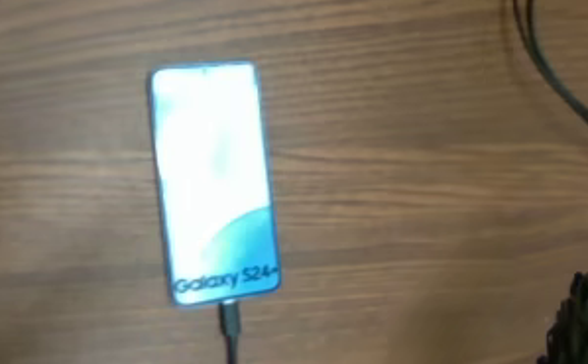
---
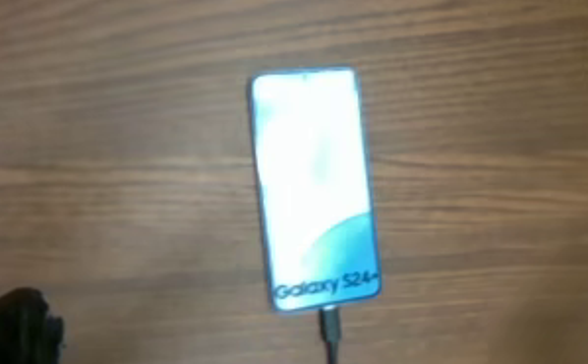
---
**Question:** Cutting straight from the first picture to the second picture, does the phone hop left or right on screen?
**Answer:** right

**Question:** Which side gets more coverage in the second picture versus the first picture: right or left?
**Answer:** left

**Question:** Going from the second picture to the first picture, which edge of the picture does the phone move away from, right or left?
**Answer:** right

